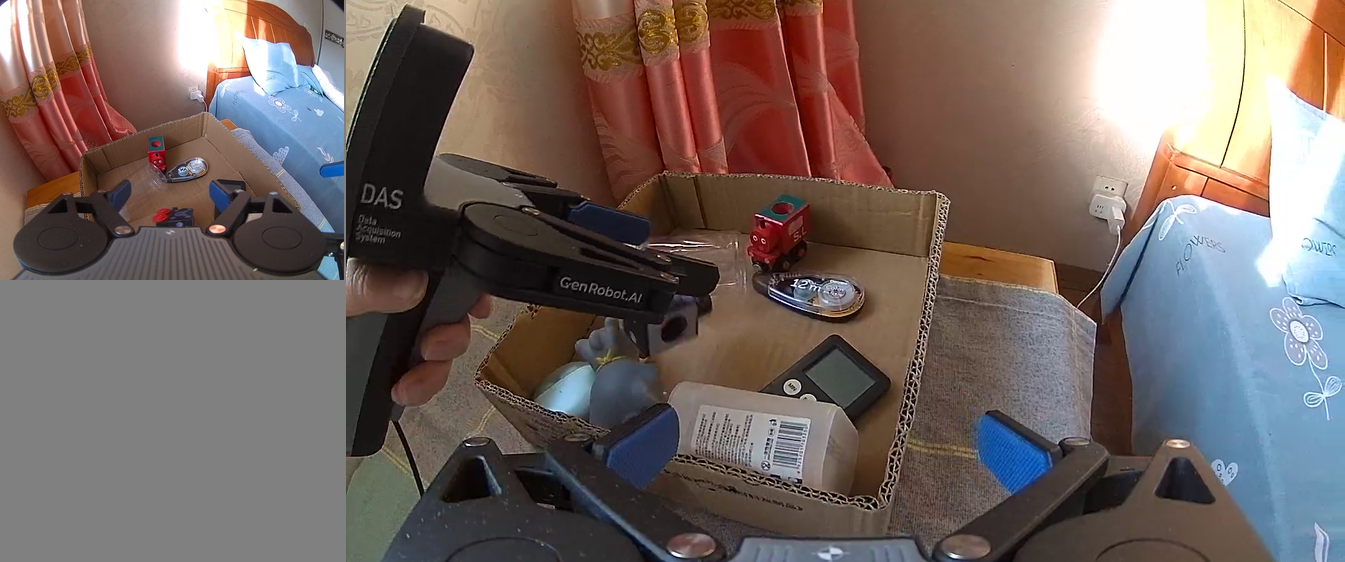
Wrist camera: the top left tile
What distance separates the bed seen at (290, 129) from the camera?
55.0 cm
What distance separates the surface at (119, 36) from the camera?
67.5 cm
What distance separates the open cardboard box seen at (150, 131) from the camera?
27.7 cm
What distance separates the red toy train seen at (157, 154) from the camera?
24.7 cm
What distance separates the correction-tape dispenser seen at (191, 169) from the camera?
26.8 cm
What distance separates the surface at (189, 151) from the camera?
31.8 cm
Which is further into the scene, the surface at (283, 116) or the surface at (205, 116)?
The surface at (283, 116)
